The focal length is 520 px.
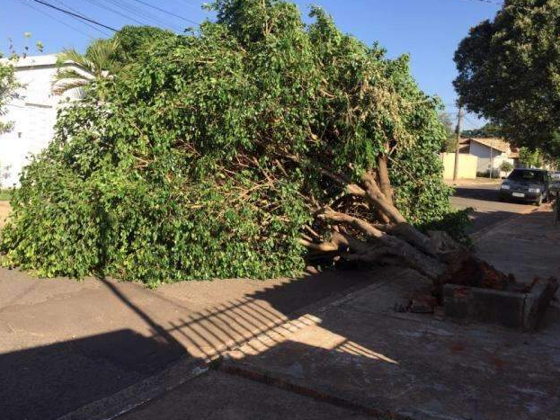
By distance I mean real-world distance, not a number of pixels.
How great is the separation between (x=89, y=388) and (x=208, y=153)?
4240 millimetres

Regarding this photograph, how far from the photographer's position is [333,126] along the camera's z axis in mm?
8278

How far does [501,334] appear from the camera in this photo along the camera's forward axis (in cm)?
574

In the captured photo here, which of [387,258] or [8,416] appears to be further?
[387,258]

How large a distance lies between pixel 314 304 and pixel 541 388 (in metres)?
3.11

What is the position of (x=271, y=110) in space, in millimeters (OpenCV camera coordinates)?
(-133, -1477, 7691)

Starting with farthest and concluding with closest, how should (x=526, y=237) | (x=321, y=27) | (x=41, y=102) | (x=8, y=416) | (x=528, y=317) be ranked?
(x=41, y=102) > (x=526, y=237) > (x=321, y=27) > (x=528, y=317) > (x=8, y=416)

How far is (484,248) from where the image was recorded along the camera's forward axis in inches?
453

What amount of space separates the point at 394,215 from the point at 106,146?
4655mm

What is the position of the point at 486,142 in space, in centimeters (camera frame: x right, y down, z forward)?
(2605, -849, 6548)

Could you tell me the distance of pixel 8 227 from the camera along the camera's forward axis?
26.3 feet

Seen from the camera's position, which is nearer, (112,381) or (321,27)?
(112,381)

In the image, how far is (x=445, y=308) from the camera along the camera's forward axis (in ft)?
20.7

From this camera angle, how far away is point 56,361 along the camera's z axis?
4.83 metres

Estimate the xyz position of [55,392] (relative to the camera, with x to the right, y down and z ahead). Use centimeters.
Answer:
(-183, 149, 423)

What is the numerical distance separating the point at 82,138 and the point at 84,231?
1.69m

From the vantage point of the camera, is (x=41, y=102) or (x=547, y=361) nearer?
(x=547, y=361)

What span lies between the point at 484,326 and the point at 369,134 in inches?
135

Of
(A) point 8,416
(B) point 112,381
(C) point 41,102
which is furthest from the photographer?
(C) point 41,102

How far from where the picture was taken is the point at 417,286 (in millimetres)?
7940

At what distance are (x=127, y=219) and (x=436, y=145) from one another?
18.8 ft

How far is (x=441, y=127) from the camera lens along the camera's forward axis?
980cm

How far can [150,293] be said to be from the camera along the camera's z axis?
7.09m
